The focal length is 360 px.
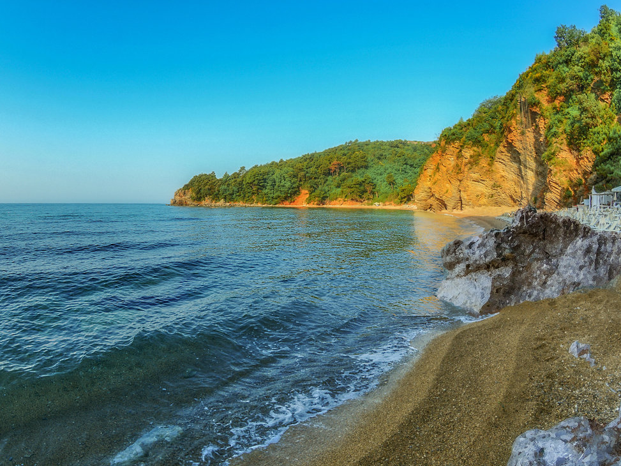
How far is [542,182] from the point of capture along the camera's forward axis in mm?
40857

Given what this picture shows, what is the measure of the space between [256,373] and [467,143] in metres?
57.3

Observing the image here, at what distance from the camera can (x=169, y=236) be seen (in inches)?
1171

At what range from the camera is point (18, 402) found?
5719 mm

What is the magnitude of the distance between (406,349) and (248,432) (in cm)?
400

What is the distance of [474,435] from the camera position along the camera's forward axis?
14.0 ft

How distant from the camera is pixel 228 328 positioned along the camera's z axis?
354 inches

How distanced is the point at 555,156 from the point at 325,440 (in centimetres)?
3881

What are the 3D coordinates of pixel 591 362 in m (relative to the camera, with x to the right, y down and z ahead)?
(4.04, 1.87, 5.39)

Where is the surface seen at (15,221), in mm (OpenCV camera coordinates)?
(-36212, -1446, 42608)

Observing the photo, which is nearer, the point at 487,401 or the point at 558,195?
the point at 487,401

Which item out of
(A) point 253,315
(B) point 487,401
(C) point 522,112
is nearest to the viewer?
(B) point 487,401

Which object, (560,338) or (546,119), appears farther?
(546,119)

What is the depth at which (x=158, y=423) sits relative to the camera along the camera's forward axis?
17.1ft

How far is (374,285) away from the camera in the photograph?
13636 millimetres

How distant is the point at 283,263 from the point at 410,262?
6.25 metres

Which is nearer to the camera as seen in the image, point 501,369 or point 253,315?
point 501,369

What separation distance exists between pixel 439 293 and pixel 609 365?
656cm

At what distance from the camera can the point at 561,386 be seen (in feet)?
16.3

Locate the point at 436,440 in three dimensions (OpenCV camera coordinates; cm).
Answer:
(147, 244, 432)

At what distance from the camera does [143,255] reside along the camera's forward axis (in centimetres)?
1962

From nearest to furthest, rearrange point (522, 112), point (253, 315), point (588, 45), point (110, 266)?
point (253, 315) < point (110, 266) < point (588, 45) < point (522, 112)

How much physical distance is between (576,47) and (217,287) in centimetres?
3985
